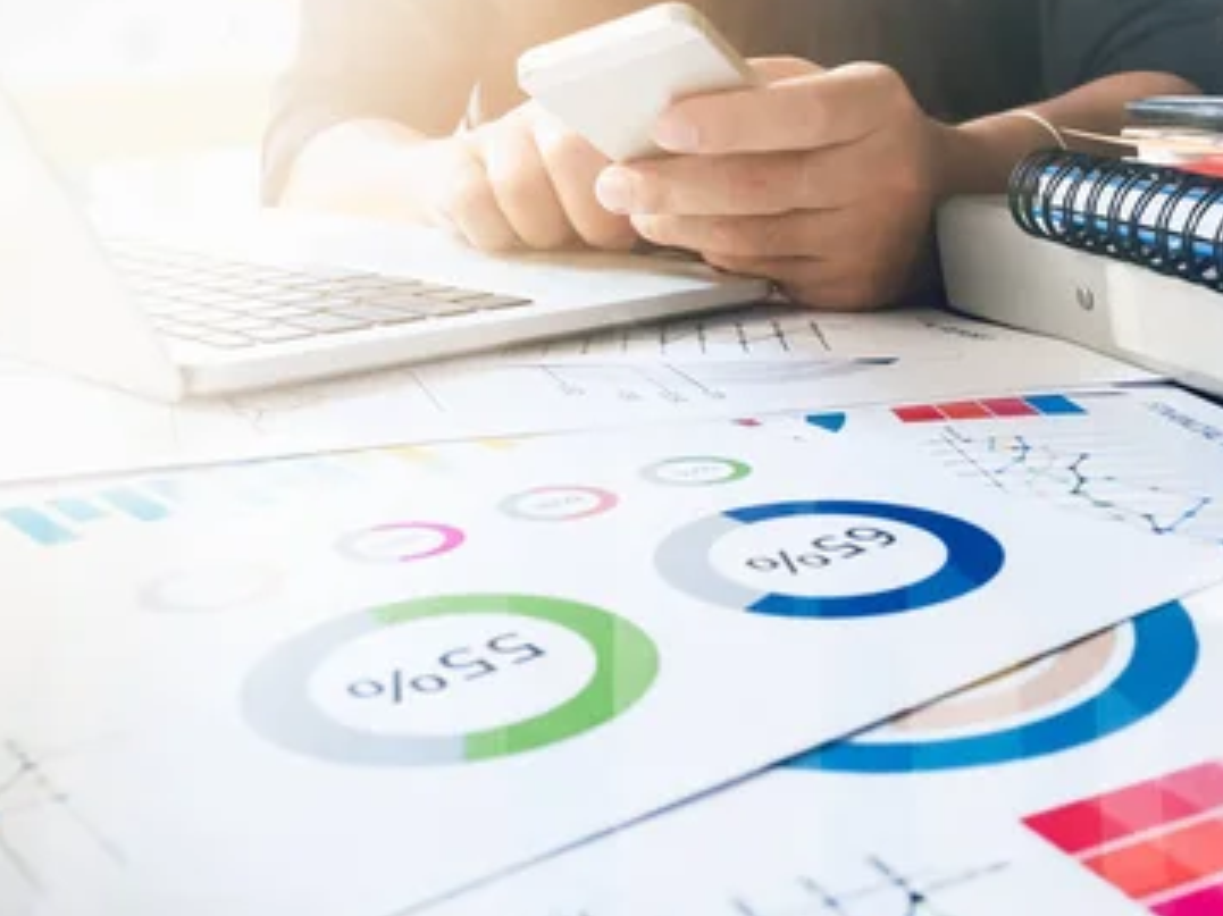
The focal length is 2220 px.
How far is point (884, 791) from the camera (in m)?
0.514
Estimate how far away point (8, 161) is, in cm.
75.6
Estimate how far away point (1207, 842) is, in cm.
49.7
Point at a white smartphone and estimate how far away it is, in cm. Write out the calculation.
Location: (631, 76)
Opposite edges: (526, 93), (737, 52)
Size in pixels = √((737 − 526)² + (93 − 52)²) = 215 px
Real size ≈ 8.4 cm
Depth = focal length × real size ÷ size in pixels = 2220 × 8.4 ÷ 215 = 86.7 cm
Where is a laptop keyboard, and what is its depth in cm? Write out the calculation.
Location: (281, 297)
Opposite edges: (134, 291), (526, 304)
Size in pixels = √((526 − 134)² + (304 − 291)²) = 392 px
Real size ≈ 16.3 cm
Depth = focal length × real size ÷ size in pixels = 2220 × 16.3 ÷ 392 = 92.3 cm
